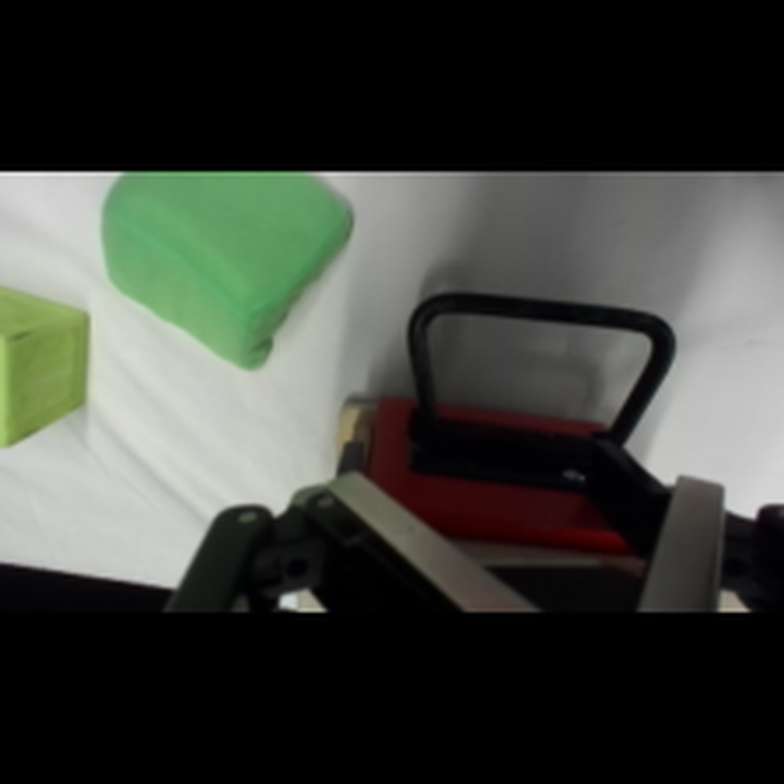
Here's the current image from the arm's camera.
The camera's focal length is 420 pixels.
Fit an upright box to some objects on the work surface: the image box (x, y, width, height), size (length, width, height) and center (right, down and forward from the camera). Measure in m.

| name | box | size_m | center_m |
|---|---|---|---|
| green foam block | [102, 172, 252, 196] | [0.092, 0.085, 0.048] | [-0.076, -0.064, 0.192] |

